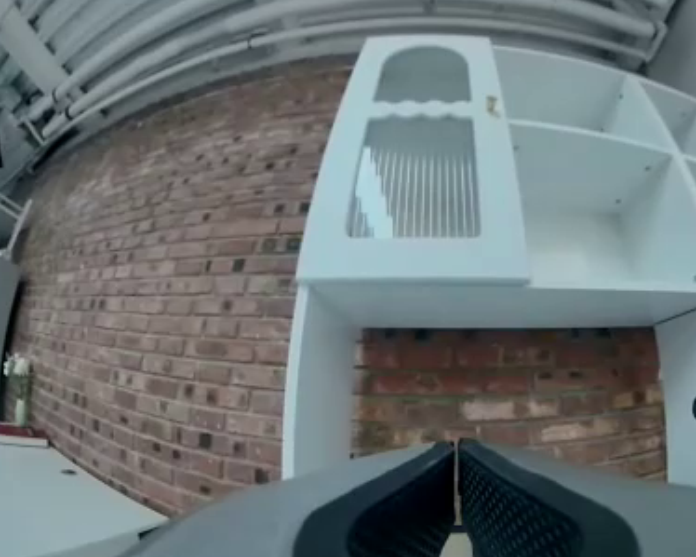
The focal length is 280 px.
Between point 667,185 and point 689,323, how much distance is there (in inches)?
11.64

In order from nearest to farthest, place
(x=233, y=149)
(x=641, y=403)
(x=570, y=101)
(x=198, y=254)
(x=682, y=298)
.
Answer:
(x=682, y=298) → (x=641, y=403) → (x=570, y=101) → (x=198, y=254) → (x=233, y=149)

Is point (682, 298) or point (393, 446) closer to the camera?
point (682, 298)

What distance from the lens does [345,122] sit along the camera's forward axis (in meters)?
0.464

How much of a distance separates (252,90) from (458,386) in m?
1.431

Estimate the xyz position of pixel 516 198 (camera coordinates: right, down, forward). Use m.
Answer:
(0.218, -0.114, 0.325)

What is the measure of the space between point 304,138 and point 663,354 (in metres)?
1.196

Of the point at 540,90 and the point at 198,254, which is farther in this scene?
the point at 198,254

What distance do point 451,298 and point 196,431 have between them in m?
0.718

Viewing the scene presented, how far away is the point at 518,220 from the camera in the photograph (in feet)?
1.024

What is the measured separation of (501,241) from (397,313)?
21.6 cm

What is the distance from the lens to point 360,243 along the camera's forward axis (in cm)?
36.1

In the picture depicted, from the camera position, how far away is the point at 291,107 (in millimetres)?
1055

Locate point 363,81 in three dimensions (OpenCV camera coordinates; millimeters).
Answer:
(9, -385, 507)

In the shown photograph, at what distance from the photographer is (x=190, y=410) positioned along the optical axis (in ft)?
2.291

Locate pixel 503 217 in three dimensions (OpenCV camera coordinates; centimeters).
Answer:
(19.4, -8.4, 32.0)

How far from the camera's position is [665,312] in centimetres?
30.0

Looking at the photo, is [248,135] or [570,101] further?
[248,135]

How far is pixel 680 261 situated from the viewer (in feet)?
0.959

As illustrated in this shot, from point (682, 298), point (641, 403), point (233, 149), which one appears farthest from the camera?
point (233, 149)

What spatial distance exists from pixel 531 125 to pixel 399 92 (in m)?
0.249

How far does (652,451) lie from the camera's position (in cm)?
32.3

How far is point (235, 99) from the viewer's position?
120.0 centimetres
